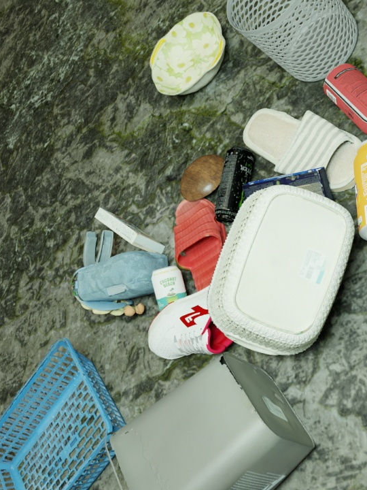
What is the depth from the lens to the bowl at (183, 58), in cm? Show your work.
Edges: (187, 15), (187, 94)
Actual size across the view ≈ 16.4 cm
Apparent size = 94 − 15 = 79 px
Focal length ≈ 620 px
Distance = focal length × actual size ÷ apparent size = 620 × 16.4 ÷ 79 = 128.7 cm
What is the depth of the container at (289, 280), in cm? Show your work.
Edges: (312, 191), (250, 349)
Actual size across the view ≈ 24.2 cm
Apparent size = √((312 − 250)² + (349 − 191)²) = 170 px
Distance = focal length × actual size ÷ apparent size = 620 × 24.2 ÷ 170 = 88.3 cm
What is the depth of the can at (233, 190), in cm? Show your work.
Edges: (243, 148), (224, 223)
Actual size across the view ≈ 13.9 cm
Apparent size = √((243 − 224)² + (223 − 148)²) = 77 px
Distance = focal length × actual size ÷ apparent size = 620 × 13.9 ÷ 77 = 111.9 cm
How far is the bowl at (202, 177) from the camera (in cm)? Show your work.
Edges: (202, 156), (201, 198)
Actual size across the view ≈ 8.1 cm
Apparent size = √((202 − 201)² + (198 − 156)²) = 42 px
Distance = focal length × actual size ÷ apparent size = 620 × 8.1 ÷ 42 = 119.6 cm
